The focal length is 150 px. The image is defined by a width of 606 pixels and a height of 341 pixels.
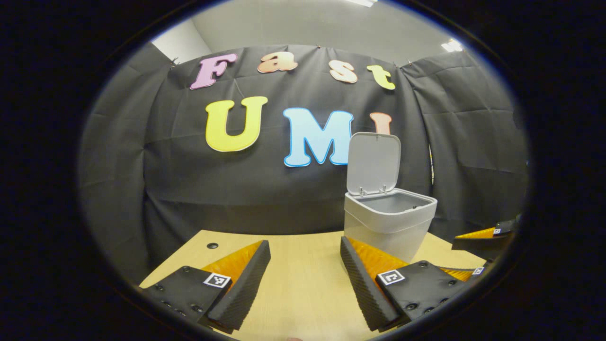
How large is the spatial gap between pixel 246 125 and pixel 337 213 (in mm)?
708

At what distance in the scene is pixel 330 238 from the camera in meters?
0.65

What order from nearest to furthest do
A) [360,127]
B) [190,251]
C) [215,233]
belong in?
[190,251] < [215,233] < [360,127]

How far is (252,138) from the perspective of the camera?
2.338ft

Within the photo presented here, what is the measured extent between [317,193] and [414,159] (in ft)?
2.52

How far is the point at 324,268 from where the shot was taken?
43.6 centimetres

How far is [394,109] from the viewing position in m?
0.86

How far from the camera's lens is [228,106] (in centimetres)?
67.4

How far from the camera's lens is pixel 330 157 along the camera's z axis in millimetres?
763

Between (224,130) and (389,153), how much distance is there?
75.4cm

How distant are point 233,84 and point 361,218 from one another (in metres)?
0.98

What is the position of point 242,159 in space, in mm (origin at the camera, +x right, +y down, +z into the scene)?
(-292, -91, 701)

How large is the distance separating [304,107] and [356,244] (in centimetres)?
80.3

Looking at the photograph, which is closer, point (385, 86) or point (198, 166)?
point (198, 166)

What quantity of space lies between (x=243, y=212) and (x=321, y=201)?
0.41 metres

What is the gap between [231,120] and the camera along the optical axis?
27.27 inches

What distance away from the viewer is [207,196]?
2.230 ft

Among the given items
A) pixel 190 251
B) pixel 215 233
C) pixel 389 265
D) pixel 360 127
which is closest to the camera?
pixel 389 265

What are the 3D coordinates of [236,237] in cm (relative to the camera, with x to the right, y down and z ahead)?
(-33.0, 35.3, 65.3)

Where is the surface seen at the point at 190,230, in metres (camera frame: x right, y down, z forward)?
(-0.674, 0.378, 0.675)

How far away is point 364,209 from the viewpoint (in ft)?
1.05

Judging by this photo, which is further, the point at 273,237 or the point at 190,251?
the point at 273,237
